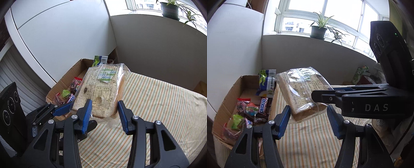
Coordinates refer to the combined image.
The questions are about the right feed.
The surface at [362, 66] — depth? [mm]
about 868 millimetres
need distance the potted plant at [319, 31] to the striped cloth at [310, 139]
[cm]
about 73.8 centimetres
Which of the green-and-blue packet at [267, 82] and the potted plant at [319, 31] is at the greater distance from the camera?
the potted plant
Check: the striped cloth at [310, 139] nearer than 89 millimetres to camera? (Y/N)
N
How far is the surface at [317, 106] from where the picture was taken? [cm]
about 11.0 centimetres
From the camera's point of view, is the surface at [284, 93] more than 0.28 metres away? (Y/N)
N
